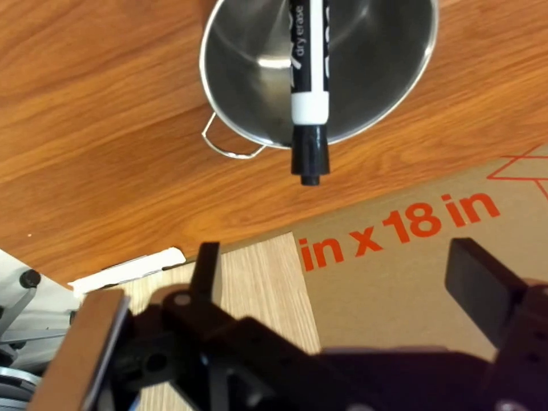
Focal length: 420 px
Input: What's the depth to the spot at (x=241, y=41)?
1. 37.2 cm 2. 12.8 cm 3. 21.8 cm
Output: 3
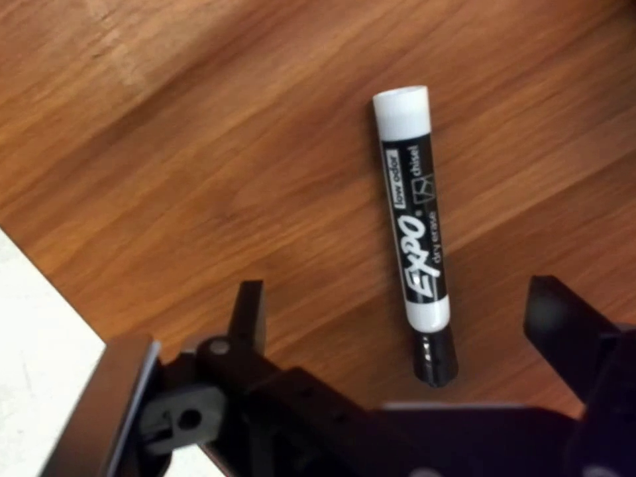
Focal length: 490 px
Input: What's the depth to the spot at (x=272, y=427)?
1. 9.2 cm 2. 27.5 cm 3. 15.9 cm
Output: 1
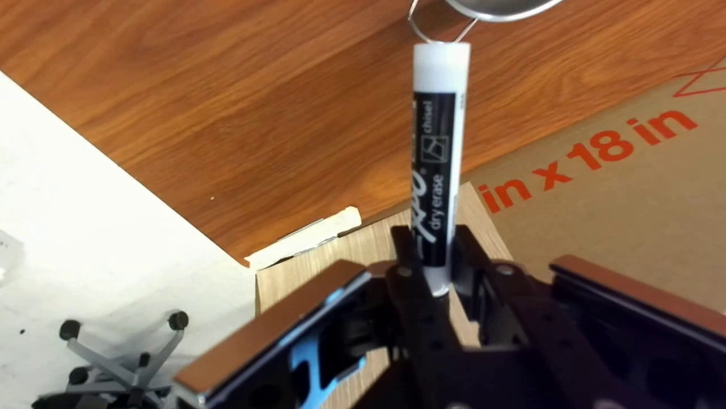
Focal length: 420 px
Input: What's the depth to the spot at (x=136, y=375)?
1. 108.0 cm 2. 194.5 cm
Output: 2
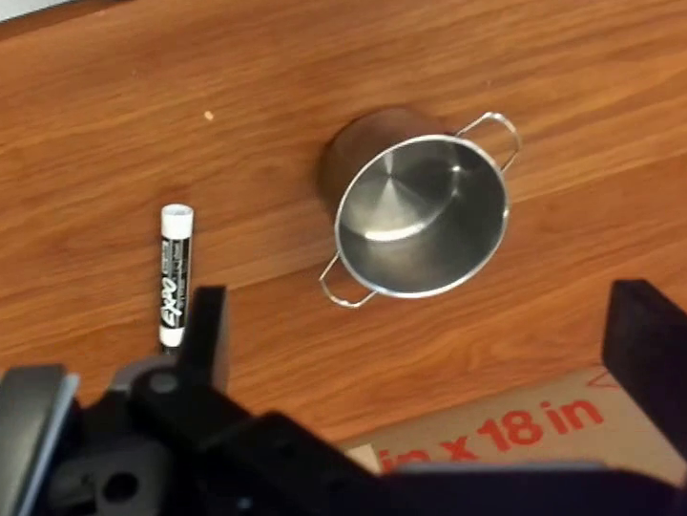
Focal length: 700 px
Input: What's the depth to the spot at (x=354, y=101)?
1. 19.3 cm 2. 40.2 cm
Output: 2
